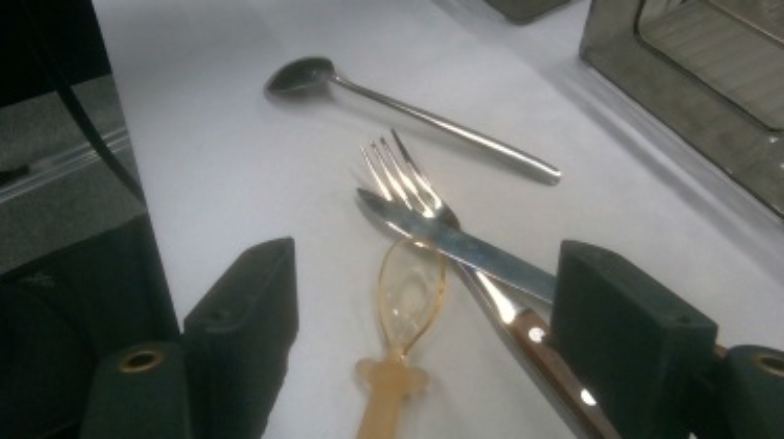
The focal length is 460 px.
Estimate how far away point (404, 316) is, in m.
0.18
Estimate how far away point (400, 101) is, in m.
0.26
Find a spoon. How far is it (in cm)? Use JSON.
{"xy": [412, 266], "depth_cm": 19.9}
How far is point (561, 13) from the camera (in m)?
0.28
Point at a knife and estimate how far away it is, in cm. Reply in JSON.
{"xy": [437, 235], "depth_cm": 20.0}
